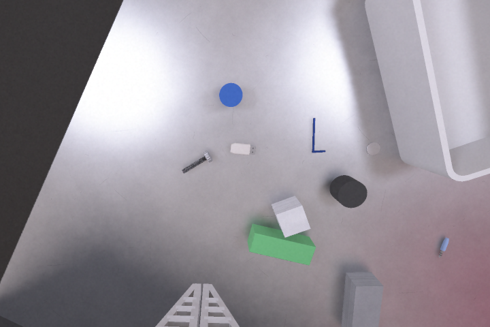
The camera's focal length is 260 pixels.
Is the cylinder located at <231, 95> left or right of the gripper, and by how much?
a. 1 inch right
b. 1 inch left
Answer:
a
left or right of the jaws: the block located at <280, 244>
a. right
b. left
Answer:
a
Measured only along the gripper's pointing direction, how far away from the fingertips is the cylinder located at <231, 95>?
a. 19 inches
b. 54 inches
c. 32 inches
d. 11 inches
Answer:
d
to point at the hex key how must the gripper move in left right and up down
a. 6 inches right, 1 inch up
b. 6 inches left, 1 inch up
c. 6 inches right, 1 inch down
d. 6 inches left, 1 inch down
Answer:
a
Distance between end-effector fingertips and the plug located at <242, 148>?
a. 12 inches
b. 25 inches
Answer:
a
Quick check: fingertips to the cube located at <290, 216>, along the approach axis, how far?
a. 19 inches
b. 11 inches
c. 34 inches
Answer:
b
